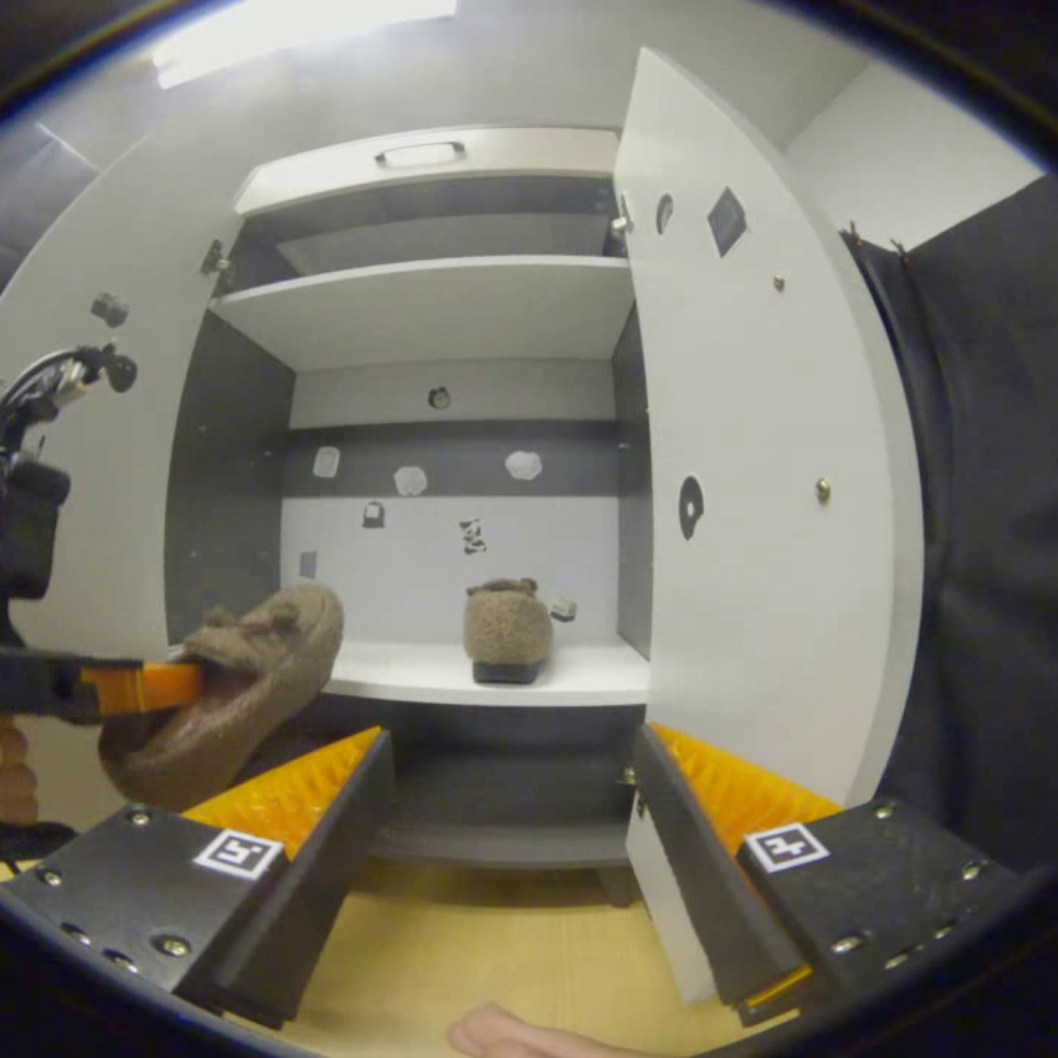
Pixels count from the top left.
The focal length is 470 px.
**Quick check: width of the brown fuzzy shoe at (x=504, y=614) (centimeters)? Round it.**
8 cm.

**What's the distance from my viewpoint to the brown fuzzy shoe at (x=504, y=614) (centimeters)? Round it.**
39 cm.

